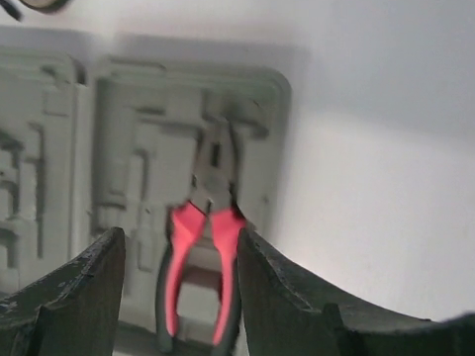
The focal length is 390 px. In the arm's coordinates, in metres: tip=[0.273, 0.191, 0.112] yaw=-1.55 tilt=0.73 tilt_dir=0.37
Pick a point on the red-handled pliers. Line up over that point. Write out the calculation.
Red-handled pliers: pixel (212, 200)
Going straight down, the gripper lands at: (222, 190)
Error right in the picture ≈ -0.005 m
Error up in the picture ≈ -0.007 m
Picture right, in the arm's axes = (cos(yaw), sin(yaw)) = (cos(-1.55), sin(-1.55)) = (0.021, -1.000)
Picture up, in the arm's axes = (-sin(yaw), cos(yaw)) = (1.000, 0.021)
Move = error right * picture right + error up * picture up = -0.005 * (0.021, -1.000) + (-0.007) * (1.000, 0.021) = (-0.007, 0.005) m
New position = tip + move = (0.273, 0.191) + (-0.007, 0.005) = (0.266, 0.196) m
Length of the move = sqrt((-0.007)^2 + 0.005^2) = 0.009 m
Lined up to begin with (within 0.02 m)? 0.009 < 0.02, so yes
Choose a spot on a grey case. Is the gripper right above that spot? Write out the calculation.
Grey case: pixel (42, 160)
Going straight down, the gripper lands at: (222, 190)
Error right in the picture ≈ -0.132 m
Error up in the picture ≈ 0.010 m
Picture right, in the arm's axes = (cos(yaw), sin(yaw)) = (cos(-1.55), sin(-1.55)) = (0.021, -1.000)
Picture up, in the arm's axes = (-sin(yaw), cos(yaw)) = (1.000, 0.021)
Move = error right * picture right + error up * picture up = -0.132 * (0.021, -1.000) + 0.010 * (1.000, 0.021) = (0.007, 0.132) m
New position = tip + move = (0.273, 0.191) + (0.007, 0.132) = (0.280, 0.323) m
Length of the move = sqrt(0.007^2 + 0.132^2) = 0.132 m
Lined up (within 0.02 m)? 0.132 >= 0.02, so no
